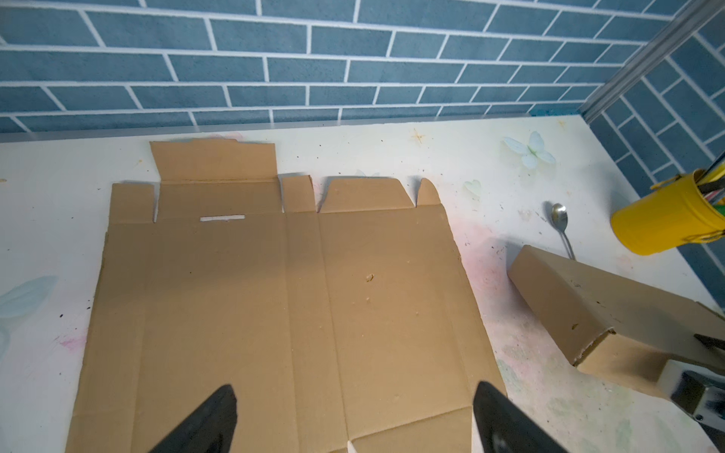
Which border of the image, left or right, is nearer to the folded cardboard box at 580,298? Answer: Right.
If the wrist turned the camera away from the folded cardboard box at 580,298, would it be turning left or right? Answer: Left.
